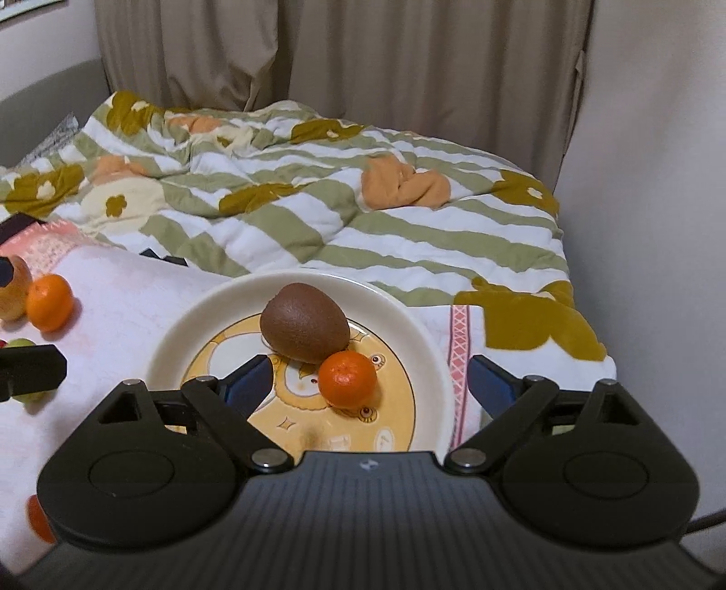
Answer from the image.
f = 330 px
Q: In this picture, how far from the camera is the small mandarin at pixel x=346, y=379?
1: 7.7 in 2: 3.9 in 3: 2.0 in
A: 1: 7.7 in
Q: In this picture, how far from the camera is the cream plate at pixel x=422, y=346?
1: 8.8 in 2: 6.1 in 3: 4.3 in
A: 1: 8.8 in
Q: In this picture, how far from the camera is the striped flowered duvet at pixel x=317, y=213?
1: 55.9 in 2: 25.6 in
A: 2: 25.6 in
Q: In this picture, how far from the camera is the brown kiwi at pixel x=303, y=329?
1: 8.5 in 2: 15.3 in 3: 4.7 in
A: 1: 8.5 in
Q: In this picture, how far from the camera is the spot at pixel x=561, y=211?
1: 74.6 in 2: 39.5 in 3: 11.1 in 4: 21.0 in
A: 2: 39.5 in
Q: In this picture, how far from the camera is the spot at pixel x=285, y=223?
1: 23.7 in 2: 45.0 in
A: 1: 23.7 in
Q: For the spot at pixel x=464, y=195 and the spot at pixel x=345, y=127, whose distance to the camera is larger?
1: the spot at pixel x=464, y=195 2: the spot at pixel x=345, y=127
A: 2: the spot at pixel x=345, y=127
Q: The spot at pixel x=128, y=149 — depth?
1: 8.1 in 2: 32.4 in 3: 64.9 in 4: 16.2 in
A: 2: 32.4 in
